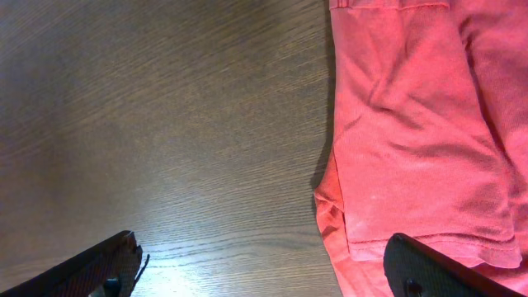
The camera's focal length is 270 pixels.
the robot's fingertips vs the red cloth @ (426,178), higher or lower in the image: Lower.
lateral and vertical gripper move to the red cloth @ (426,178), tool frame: Right: 11.8 centimeters, down: 2.8 centimeters.
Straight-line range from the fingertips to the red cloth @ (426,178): 15.3 centimeters.
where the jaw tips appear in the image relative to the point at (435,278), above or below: Above.
